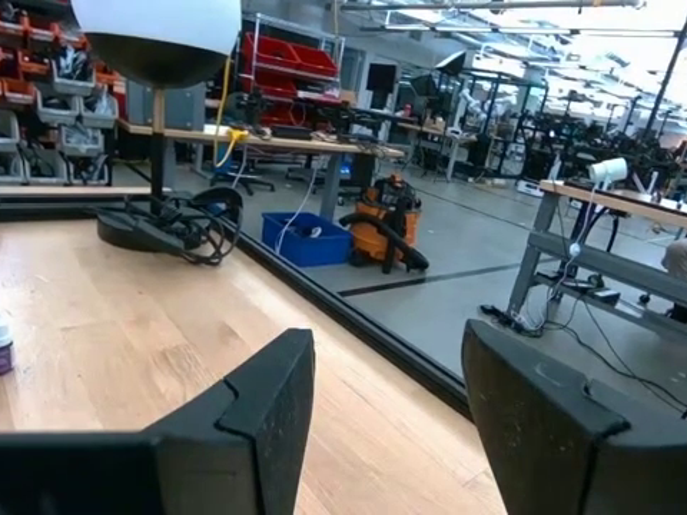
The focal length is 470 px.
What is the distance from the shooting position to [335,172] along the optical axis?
3.085 meters

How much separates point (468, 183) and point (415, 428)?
516.7cm

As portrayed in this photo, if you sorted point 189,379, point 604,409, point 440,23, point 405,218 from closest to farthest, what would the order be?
point 604,409, point 189,379, point 405,218, point 440,23

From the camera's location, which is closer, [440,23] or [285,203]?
[285,203]

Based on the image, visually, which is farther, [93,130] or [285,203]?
[285,203]

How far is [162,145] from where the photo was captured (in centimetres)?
62.1

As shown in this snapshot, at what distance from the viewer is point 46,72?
1.877 m

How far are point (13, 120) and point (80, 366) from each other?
6.664 feet

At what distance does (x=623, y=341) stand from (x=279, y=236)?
79.73 inches

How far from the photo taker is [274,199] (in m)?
3.759

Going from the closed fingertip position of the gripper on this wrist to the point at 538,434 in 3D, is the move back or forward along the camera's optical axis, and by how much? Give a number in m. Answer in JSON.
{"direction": "back", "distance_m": 0.037}

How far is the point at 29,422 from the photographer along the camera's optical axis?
30.0 cm

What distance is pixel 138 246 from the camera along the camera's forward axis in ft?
1.938

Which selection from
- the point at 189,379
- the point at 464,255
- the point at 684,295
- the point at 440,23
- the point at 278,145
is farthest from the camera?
the point at 440,23

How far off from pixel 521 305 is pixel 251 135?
1.752 m

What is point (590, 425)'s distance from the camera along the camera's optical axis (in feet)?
0.199

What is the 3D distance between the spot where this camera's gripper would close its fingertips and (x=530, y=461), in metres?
0.042

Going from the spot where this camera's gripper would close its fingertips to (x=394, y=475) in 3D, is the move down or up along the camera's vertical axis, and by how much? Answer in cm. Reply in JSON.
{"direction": "down", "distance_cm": 12.9}

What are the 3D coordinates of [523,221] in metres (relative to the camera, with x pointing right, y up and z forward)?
(1.885, 0.383, 4.855)

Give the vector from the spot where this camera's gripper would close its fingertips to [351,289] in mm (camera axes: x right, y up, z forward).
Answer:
(33, -160, 2477)

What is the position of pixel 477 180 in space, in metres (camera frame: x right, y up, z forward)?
(1.484, 0.849, 5.143)

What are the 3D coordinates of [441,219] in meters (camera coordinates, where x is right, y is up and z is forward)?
(0.928, 0.359, 4.394)

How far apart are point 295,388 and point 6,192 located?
0.757m

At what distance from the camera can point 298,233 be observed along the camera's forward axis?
113.36 inches

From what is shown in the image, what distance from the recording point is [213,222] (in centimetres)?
64.0

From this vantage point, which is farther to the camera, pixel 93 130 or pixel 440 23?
pixel 440 23

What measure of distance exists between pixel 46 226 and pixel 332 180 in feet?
8.377
